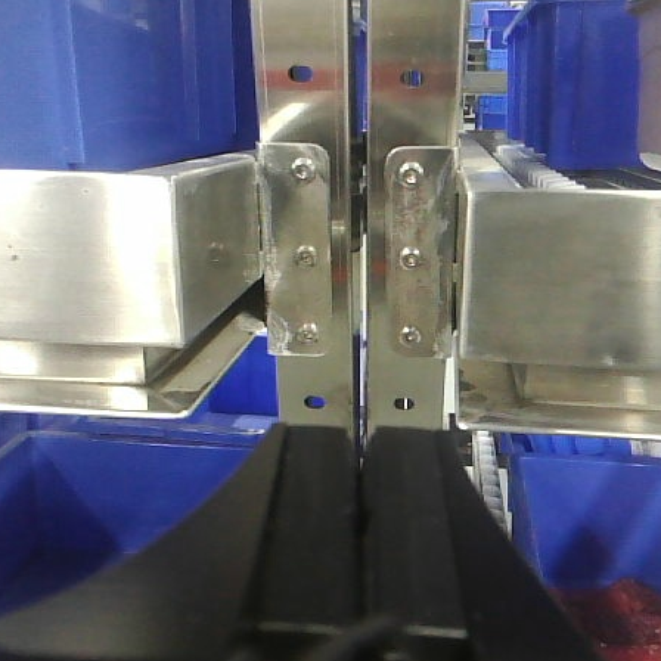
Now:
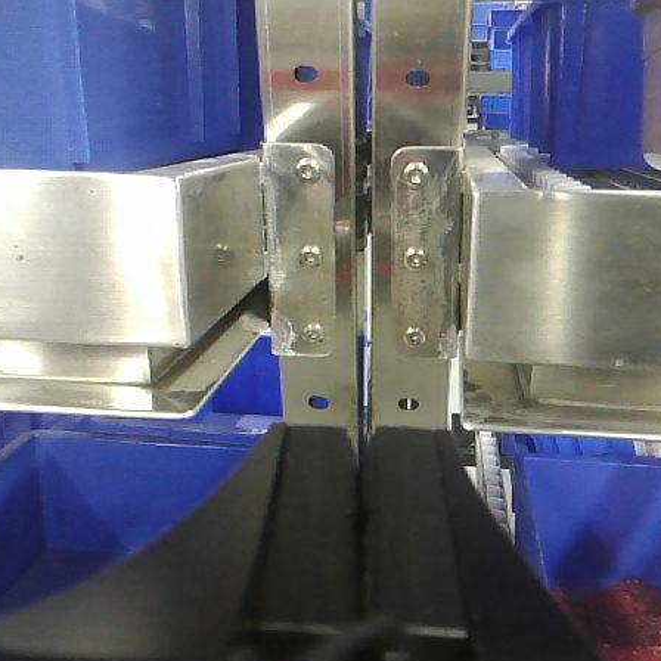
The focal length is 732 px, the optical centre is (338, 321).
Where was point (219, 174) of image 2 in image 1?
[213, 174]
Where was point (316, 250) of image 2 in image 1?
[311, 249]
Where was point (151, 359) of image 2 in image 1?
[146, 359]
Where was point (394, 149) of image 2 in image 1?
[389, 149]
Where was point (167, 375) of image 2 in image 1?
[162, 375]
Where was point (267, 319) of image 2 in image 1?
[263, 319]
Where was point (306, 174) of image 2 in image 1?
[301, 174]
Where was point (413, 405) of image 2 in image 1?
[409, 404]
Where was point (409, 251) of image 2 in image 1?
[404, 251]
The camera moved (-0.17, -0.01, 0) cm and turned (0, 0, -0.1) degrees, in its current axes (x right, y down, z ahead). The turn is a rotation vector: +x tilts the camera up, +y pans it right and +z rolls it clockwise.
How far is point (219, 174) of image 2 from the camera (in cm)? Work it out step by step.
Same point in image 1: (213, 174)
Lens distortion: small
Without the rotation = (213, 174) rotated by (0, 0, 0.1) degrees = (213, 174)
Shift in x = 213 − 219 = -6 px, too small to triangulate
Estimated depth ≈ 30.0 cm
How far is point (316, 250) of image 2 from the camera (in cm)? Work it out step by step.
Same point in image 1: (311, 249)
Lens distortion: small
Without the rotation = (311, 249) rotated by (0, 0, 0.1) degrees = (311, 249)
Shift in x = 311 − 316 = -5 px, too small to triangulate
Estimated depth ≈ 37.4 cm
